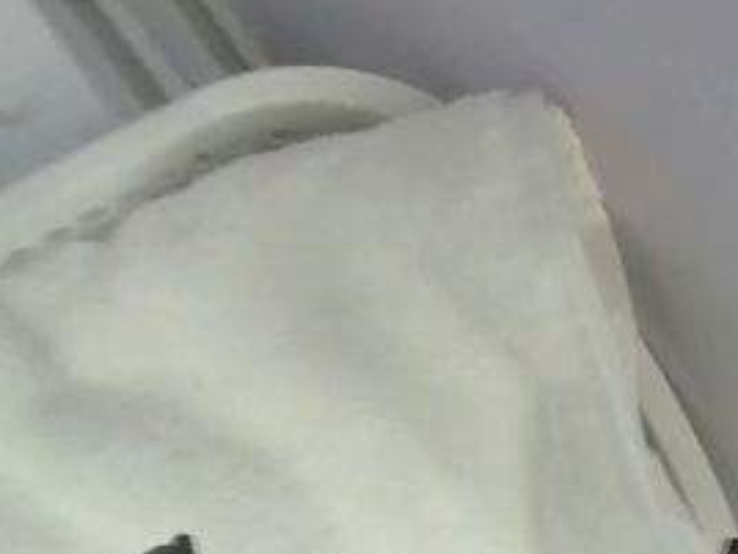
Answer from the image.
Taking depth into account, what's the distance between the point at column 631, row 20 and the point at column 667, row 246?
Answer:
6.4 cm
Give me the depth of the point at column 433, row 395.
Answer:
29.0 cm
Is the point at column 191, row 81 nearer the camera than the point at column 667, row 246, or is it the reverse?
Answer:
the point at column 667, row 246
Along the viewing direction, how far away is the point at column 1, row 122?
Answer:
39.1 cm
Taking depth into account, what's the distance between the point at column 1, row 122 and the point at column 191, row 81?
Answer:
6.8 cm
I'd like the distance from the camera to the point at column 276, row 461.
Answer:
29.4 cm
